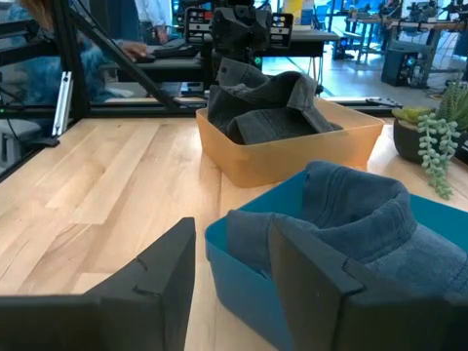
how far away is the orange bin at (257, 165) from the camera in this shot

About 42.2 centimeters

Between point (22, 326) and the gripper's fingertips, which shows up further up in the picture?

The gripper's fingertips

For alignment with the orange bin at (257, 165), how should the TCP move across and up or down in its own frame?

Right 5.7 centimeters, down 7.8 centimeters

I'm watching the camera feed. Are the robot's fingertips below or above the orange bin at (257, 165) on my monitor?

Below

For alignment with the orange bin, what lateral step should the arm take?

Right 5.7 centimeters

